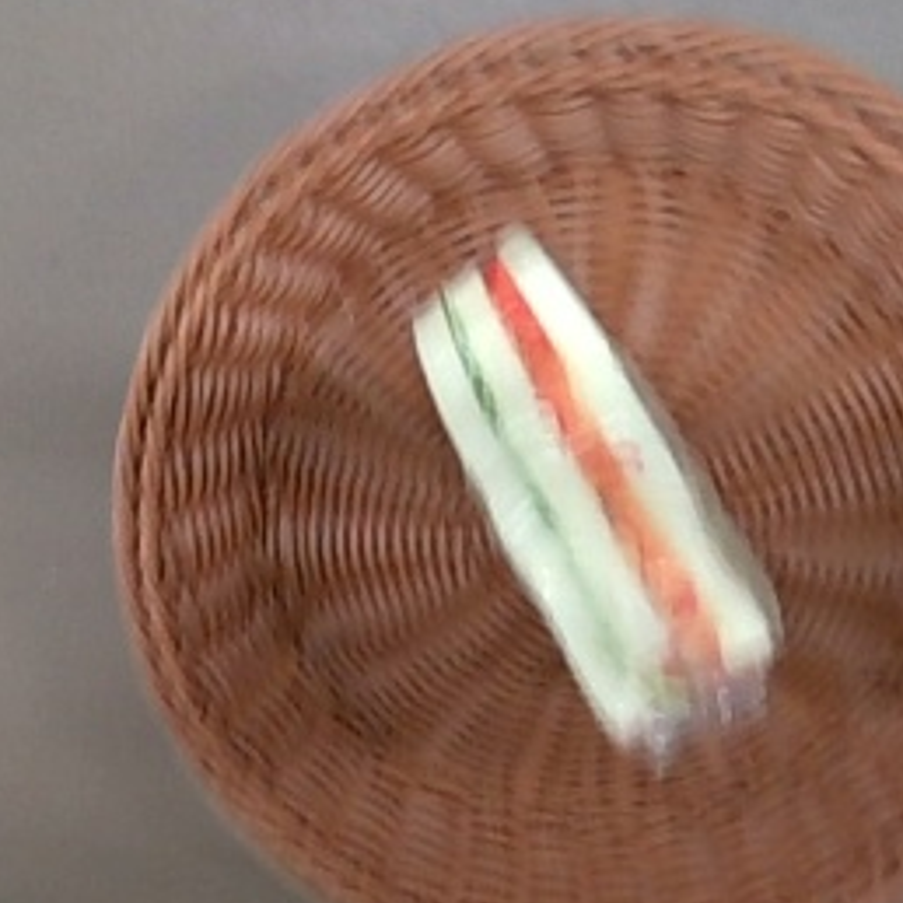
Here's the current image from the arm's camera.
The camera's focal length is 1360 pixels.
### Give a pixel on the round reddish-brown basket, and its distance along the optical axis in inches. If it isn't there, say "NOT_FOUND".
x=253, y=708, 17.6 in

### How wide do my fingers need to spread to hold the sandwich located at x=589, y=498? If it isn't there, say "NOT_FOUND".
2.2 in

